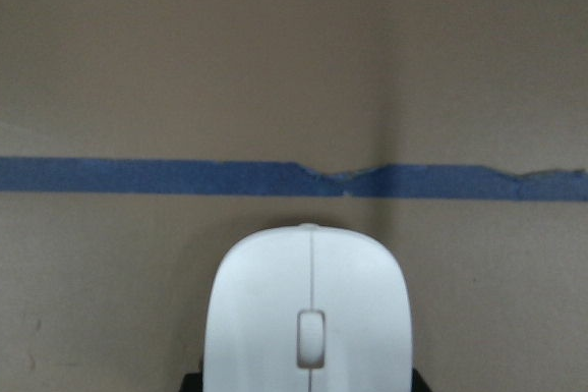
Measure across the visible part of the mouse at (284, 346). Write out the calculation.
Actual span ≈ 5.6 cm
Edge pixels: (204, 346), (411, 346)
Span in pixels = 411 - 204 = 207 px
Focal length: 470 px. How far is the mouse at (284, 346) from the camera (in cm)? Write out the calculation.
Depth = focal length × actual span / span in pixels = 470 × 5.6 / 207 = 12.7 cm
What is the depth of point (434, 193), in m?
0.14
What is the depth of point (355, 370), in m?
0.13
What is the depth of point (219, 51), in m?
0.13
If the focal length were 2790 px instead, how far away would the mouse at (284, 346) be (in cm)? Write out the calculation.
Depth = focal length × actual span / span in pixels = 2790 × 5.6 / 207 = 75.5 cm
